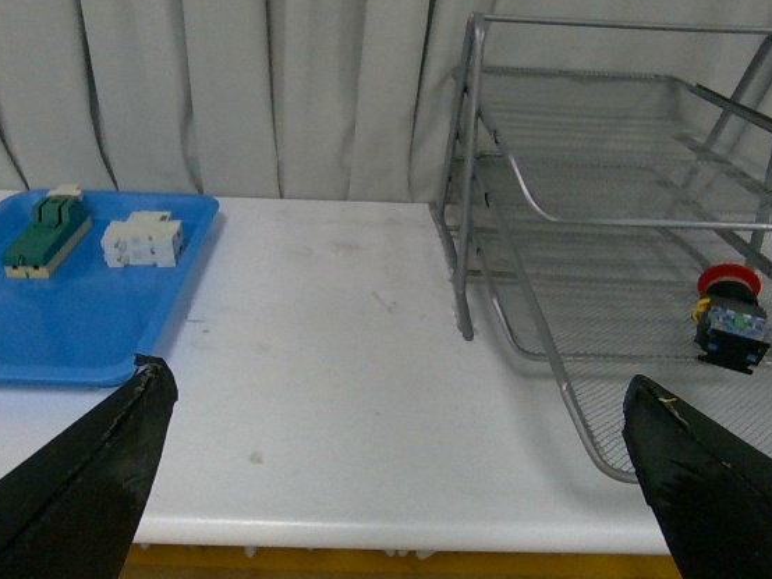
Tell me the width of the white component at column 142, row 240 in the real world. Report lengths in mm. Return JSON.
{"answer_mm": 83}
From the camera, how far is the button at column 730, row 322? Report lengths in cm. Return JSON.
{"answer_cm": 34.3}
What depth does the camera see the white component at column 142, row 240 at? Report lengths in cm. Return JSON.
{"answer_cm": 58.9}
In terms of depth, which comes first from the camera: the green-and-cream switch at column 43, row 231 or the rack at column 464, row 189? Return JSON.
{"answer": "rack"}
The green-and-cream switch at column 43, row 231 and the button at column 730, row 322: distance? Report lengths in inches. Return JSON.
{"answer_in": 24.8}
